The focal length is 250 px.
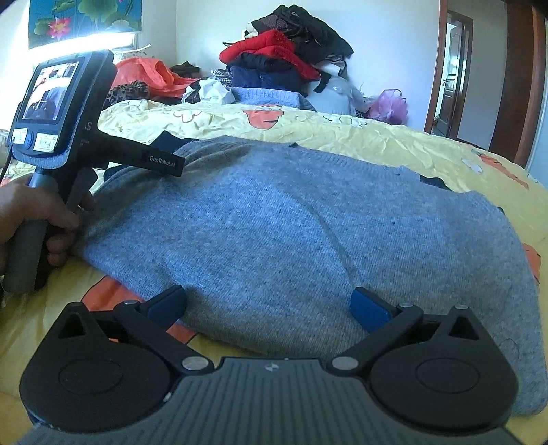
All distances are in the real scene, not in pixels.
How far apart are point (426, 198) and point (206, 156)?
0.240m

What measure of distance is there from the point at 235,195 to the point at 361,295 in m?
0.129

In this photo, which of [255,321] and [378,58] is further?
[378,58]

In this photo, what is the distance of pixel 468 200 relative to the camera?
0.235 metres

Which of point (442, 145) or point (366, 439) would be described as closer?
point (366, 439)

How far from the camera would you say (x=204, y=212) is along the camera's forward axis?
0.201 metres

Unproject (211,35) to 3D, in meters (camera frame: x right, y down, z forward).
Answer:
(-0.609, -2.006, 2.029)

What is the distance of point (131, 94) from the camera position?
0.669 meters

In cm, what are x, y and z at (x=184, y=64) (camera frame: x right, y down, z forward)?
(-93.3, -179.1, 223.6)

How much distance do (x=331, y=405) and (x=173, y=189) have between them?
0.728 feet

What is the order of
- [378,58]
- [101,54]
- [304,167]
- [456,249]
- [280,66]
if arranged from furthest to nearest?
[378,58]
[280,66]
[304,167]
[456,249]
[101,54]

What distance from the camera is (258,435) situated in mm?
35

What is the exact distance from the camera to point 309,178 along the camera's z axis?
22.2 centimetres

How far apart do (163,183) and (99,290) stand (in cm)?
12.3

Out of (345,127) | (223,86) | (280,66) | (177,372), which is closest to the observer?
(177,372)

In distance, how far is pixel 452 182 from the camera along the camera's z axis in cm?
31.0

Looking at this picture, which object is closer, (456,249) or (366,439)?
(366,439)

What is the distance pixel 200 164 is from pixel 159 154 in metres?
0.068

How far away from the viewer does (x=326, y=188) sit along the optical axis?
0.696 ft

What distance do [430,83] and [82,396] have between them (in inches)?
98.14

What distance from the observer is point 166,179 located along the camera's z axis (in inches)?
9.38

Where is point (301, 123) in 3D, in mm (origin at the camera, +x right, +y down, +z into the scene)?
(60, -205, 463)

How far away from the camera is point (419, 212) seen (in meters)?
0.190
